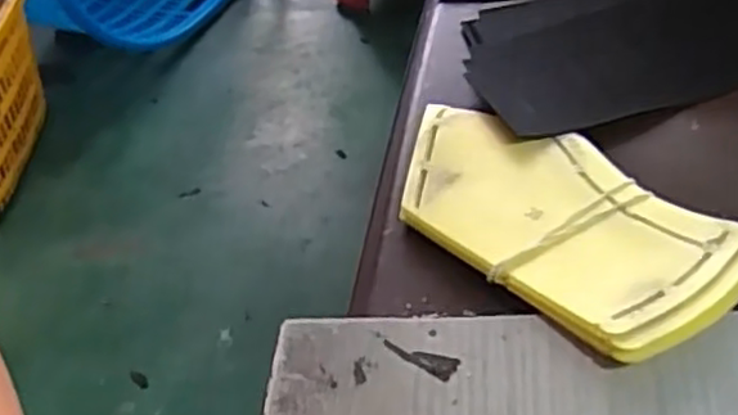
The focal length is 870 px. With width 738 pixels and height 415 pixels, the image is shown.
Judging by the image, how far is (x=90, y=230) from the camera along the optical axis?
1.459m

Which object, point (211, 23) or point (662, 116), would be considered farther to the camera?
point (211, 23)

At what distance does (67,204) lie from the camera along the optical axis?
5.001ft

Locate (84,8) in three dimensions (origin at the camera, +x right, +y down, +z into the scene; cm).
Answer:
(-54.0, -37.8, 165.3)

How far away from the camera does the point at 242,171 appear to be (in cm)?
151.9

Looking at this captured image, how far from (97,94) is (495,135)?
1525 millimetres

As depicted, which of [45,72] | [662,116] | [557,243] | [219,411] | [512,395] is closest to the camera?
[512,395]

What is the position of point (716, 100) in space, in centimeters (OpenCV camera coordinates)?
(15.3, -4.7, 37.8)

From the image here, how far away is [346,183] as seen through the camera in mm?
1409

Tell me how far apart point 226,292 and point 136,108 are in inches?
20.71

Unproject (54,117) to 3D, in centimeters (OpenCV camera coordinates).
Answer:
(-60.9, -17.5, 169.6)

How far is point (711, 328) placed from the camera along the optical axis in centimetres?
28.7

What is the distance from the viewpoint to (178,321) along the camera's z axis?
1.289 meters

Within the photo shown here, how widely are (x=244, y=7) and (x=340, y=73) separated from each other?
11.44 inches

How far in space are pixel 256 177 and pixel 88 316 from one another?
354 mm

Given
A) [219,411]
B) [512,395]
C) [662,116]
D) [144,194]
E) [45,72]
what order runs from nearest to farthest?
1. [512,395]
2. [662,116]
3. [219,411]
4. [144,194]
5. [45,72]

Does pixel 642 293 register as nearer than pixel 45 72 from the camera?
Yes

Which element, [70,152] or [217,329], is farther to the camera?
[70,152]

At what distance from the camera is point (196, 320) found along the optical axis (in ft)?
4.213

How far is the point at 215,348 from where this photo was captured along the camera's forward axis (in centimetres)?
124.6

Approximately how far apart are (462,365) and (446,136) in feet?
0.362

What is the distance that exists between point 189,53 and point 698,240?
5.163 feet

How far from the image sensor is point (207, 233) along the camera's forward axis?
1.416 metres
